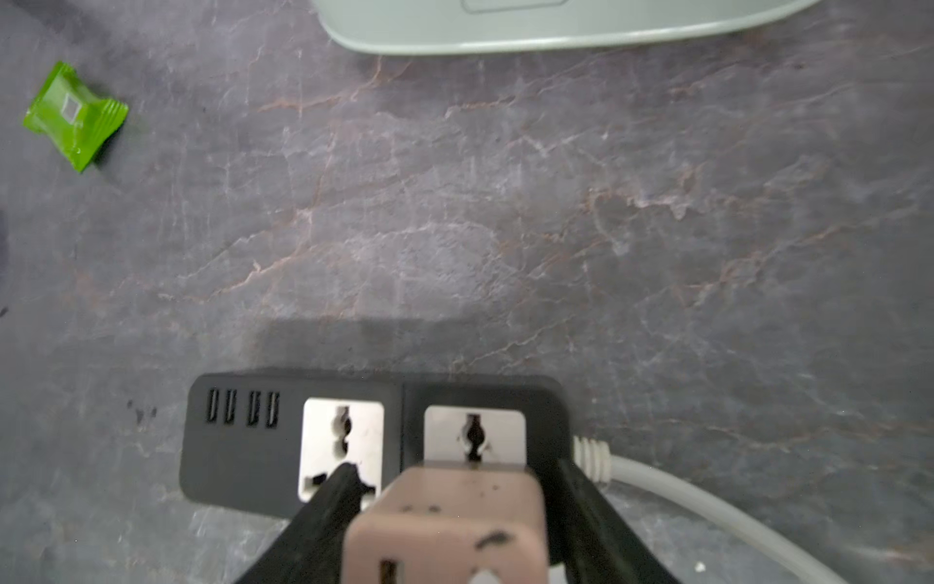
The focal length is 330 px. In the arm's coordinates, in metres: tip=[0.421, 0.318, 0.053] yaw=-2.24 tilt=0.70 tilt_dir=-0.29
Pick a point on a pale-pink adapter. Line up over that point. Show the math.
Pale-pink adapter: at (450, 526)
Spot straight below the gripper: (459, 477)
Gap right in the picture ≈ 0.006 m (measured parallel to the ground, though from here the point appears left of the landing spot)
Gap up in the picture ≈ 0.000 m
Picture right, in the arm's axes = (cos(yaw), sin(yaw)) = (cos(-2.24), sin(-2.24)) = (-0.620, -0.784)
Picture up, in the arm's axes = (-sin(yaw), cos(yaw)) = (0.784, -0.620)
Move = gap right × picture right + gap up × picture up = 0.006 × (-0.620, -0.784) + 0.000 × (0.784, -0.620) = (-0.004, -0.005) m
Goal = tip + move = (0.421, 0.318) + (-0.004, -0.005) = (0.417, 0.313) m
Distance to move = √((-0.004)² + (-0.005)²) = 0.006 m
Lined up already (within 0.02 m)? 0.006 < 0.02, so yes
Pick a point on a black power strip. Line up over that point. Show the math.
Black power strip: at (242, 446)
Spot straight below the gripper: (459, 477)
Gap right in the picture ≈ -0.093 m
Gap up in the picture ≈ -0.002 m
Picture right, in the arm's axes = (cos(yaw), sin(yaw)) = (cos(-2.24), sin(-2.24)) = (-0.620, -0.784)
Picture up, in the arm's axes = (-sin(yaw), cos(yaw)) = (0.784, -0.620)
Move = gap right × picture right + gap up × picture up = -0.093 × (-0.620, -0.784) + (-0.002) × (0.784, -0.620) = (0.056, 0.074) m
Goal = tip + move = (0.421, 0.318) + (0.056, 0.074) = (0.477, 0.392) m
Distance to move = √(0.056² + 0.074²) = 0.093 m
Lined up already (within 0.02 m)? 0.093 ≥ 0.02, so no
